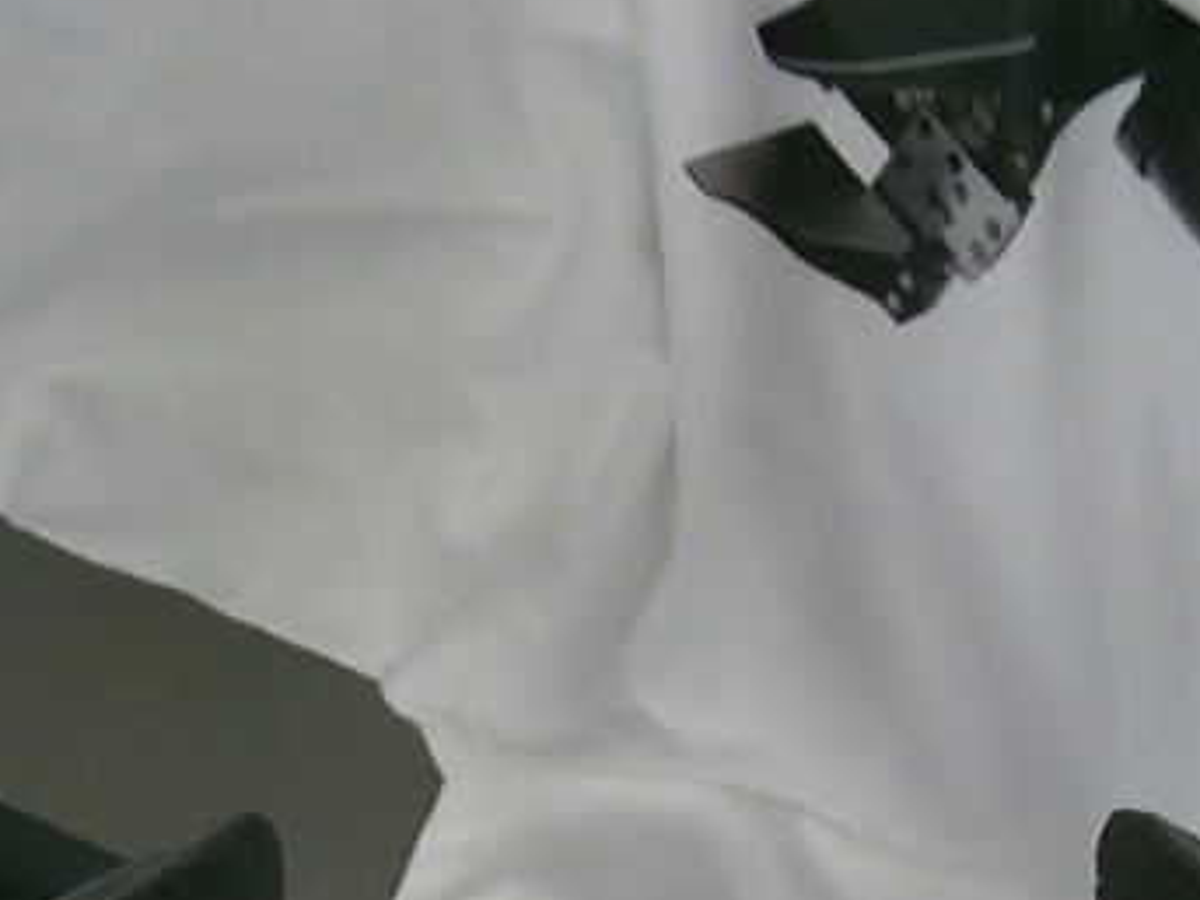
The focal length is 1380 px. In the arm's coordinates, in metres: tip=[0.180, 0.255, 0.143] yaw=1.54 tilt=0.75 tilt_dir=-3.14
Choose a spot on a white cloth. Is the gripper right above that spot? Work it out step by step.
White cloth: pixel (187, 190)
Going straight down, the gripper lands at: (711, 682)
Offset right in the picture: about -0.101 m
Offset up in the picture: about 0.093 m
Picture right, in the arm's axes = (cos(yaw), sin(yaw)) = (cos(1.54), sin(1.54)) = (0.031, 1.000)
Picture up, in the arm's axes = (-sin(yaw), cos(yaw)) = (-1.000, 0.031)
Move = offset right * picture right + offset up * picture up = -0.101 * (0.031, 1.000) + 0.093 * (-1.000, 0.031) = (-0.096, -0.098) m
Target = tip + move = (0.180, 0.255) + (-0.096, -0.098) = (0.084, 0.157) m
Distance to move = sqrt((-0.096)^2 + (-0.098)^2) = 0.137 m
Lined up (within 0.02 m)? 0.137 >= 0.02, so no
